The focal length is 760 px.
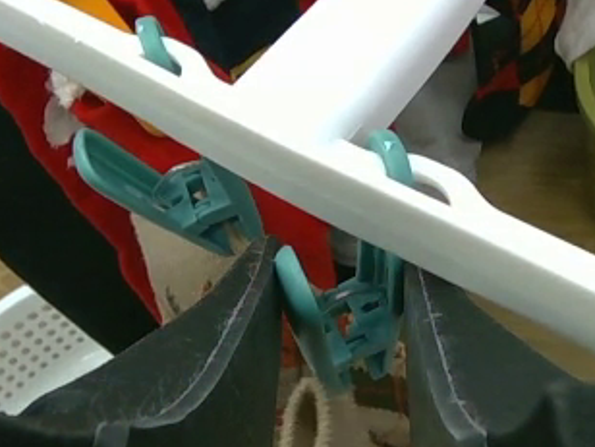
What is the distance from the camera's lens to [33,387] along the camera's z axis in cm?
63.1

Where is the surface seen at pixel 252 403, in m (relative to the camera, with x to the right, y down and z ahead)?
(-0.006, 0.024, 0.105)

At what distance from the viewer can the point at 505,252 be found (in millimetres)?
110

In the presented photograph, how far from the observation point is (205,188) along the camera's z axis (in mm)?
171

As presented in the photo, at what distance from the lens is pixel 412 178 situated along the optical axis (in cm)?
11.8

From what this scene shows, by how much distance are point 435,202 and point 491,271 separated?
0.013 meters

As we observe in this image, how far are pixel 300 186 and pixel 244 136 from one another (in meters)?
0.012

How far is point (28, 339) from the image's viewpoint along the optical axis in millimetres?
607

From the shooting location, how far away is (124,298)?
1.239ft

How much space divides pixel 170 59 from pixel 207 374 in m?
0.063

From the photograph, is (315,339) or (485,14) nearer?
(315,339)

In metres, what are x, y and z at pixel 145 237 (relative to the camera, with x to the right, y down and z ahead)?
(-0.041, 0.003, 0.213)

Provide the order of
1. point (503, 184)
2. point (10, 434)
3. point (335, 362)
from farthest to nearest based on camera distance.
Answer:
point (503, 184)
point (335, 362)
point (10, 434)

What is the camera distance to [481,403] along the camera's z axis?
73 millimetres

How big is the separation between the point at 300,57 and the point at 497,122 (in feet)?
1.494

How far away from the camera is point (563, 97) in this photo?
0.593 meters

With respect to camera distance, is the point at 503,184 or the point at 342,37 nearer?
the point at 342,37
